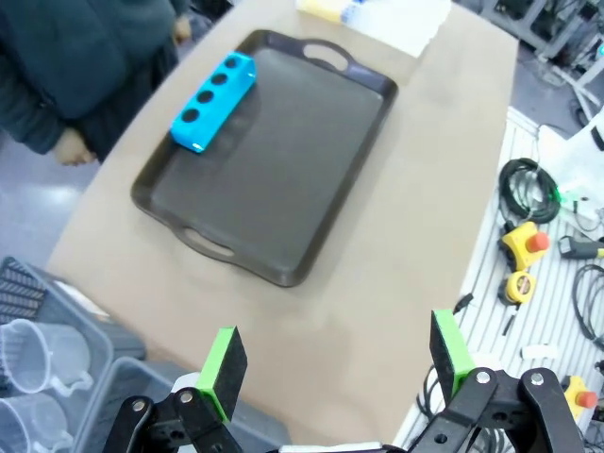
pixel <291, 420>–the table near <444, 189> distance: 0.42 metres.
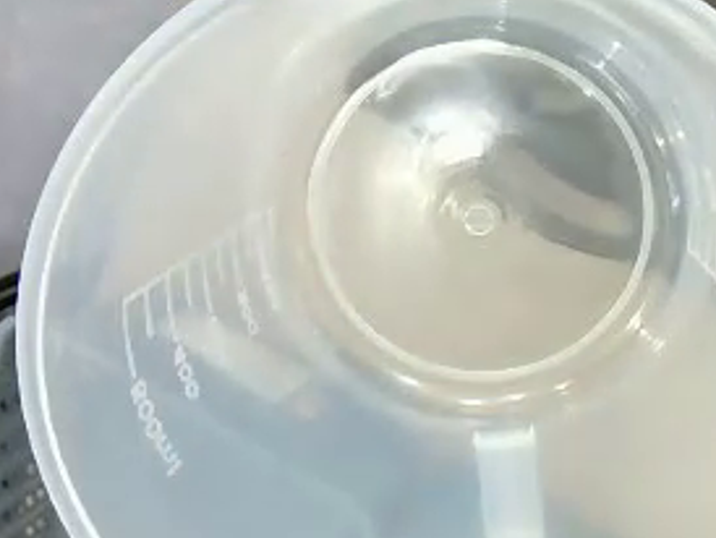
pixel <479, 353>–pixel <124, 32> distance: 1.47 metres.
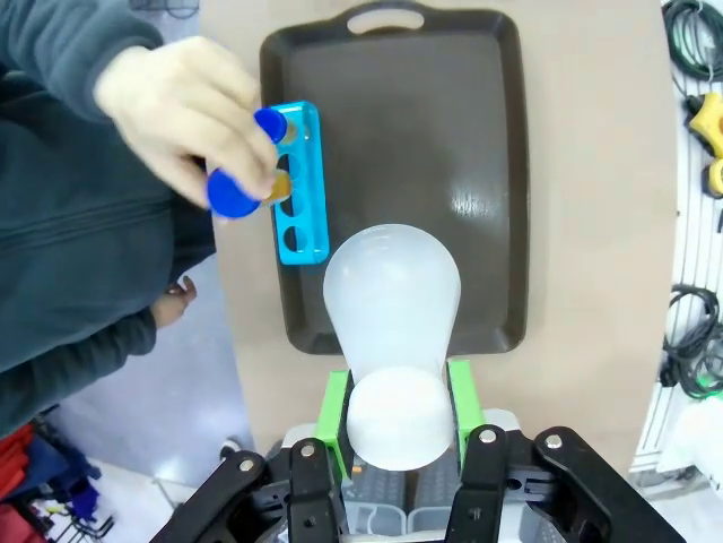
the flask near <391, 294>–the tray near <452, 136> distance: 0.31 metres.
